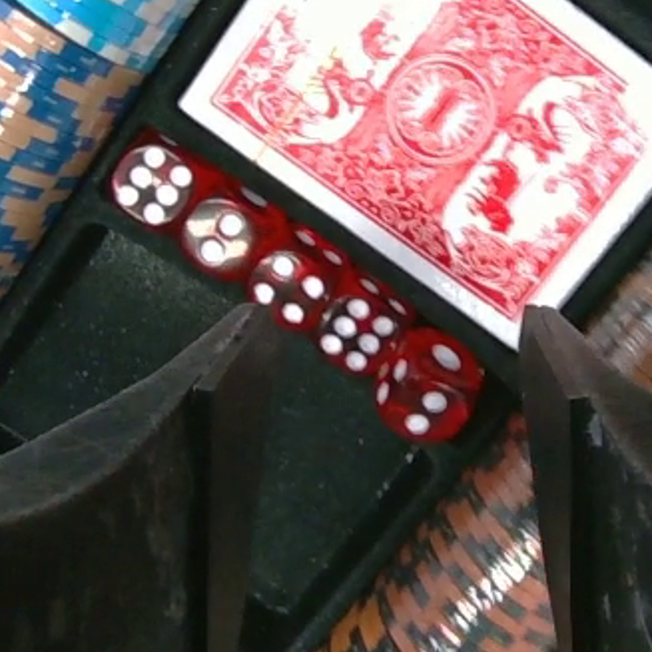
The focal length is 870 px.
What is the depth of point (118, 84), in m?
0.17
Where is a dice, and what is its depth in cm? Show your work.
Position in the image: (429, 379)
Opposite edges: (395, 432), (459, 346)
Size in pixels = √((459 − 395)² + (432 − 346)²) = 107 px
True size ≈ 2.3 cm
Distance from the camera = focal length × true size ÷ size in pixels = 870 × 2.3 ÷ 107 = 18.7 cm
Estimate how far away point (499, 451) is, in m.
0.18
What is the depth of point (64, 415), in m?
0.21
